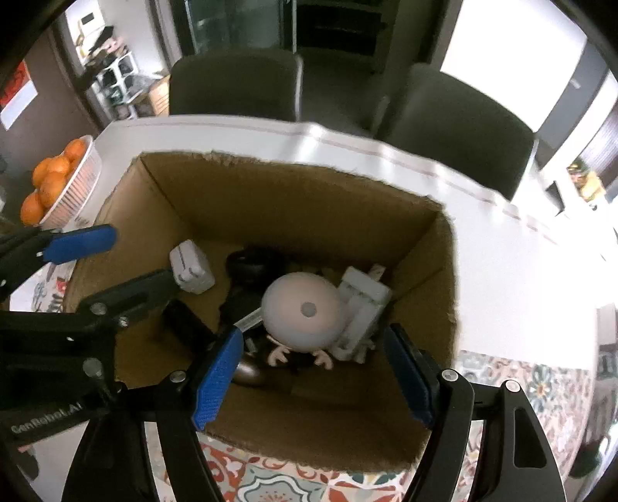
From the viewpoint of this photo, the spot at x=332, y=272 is 248 mm away.
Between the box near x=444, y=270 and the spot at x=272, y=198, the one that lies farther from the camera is the spot at x=272, y=198.
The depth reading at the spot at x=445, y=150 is 445 mm.
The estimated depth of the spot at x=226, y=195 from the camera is 169 mm.
